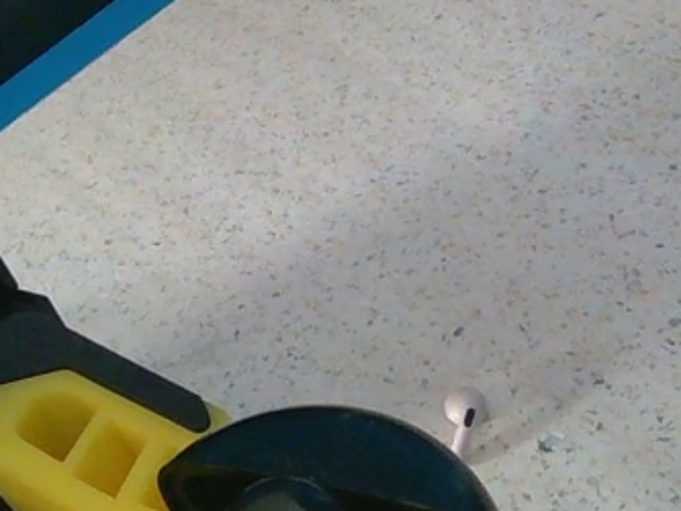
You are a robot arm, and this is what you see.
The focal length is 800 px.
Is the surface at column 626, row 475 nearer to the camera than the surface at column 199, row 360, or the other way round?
surface at column 626, row 475
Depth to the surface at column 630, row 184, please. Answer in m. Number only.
0.375
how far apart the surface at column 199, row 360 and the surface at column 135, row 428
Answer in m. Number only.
0.268
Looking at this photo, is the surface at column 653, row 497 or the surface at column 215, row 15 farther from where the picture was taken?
surface at column 215, row 15
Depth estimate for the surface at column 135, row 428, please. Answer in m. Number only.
0.122
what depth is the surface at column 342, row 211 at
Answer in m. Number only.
0.420
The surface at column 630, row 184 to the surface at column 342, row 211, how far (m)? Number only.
0.139
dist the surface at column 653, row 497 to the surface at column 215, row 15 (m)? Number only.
0.452
